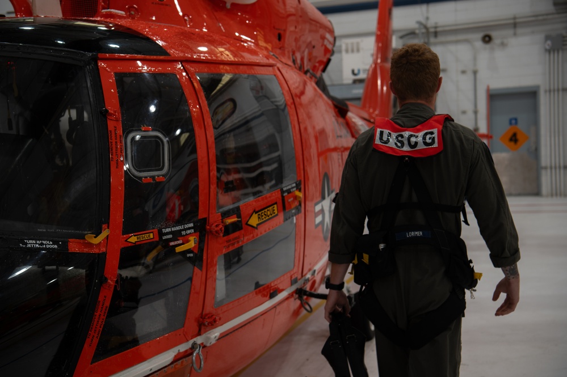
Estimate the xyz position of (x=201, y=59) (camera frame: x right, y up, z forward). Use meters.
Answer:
(-0.39, 0.61, 2.36)

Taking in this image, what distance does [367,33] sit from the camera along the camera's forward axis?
46.8 ft

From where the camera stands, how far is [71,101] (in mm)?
1886

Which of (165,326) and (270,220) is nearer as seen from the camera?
(165,326)

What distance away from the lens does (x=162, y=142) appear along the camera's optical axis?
204 cm

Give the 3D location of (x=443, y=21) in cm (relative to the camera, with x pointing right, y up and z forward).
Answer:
(443, 464, 1379)

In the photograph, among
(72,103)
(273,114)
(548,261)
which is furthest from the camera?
(548,261)

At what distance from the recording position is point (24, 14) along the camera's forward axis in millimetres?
3051

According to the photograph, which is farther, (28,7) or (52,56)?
(28,7)

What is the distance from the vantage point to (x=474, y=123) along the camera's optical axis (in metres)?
13.7

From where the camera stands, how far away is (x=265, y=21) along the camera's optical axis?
11.8ft

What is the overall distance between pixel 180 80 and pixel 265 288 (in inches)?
45.7

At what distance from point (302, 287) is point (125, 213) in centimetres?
150

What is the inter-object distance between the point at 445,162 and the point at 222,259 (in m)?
1.05

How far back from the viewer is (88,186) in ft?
6.02

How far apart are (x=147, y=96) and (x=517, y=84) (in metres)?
13.5

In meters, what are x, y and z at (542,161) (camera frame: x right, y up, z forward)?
(6.95, 0.72, 13.37)

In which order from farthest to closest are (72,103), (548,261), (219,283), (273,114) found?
(548,261), (273,114), (219,283), (72,103)

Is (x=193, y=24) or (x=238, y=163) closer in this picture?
(x=238, y=163)

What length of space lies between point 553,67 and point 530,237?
280 inches

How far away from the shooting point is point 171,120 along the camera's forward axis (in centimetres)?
209

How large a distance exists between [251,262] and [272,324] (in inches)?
20.6

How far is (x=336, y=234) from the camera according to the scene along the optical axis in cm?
203
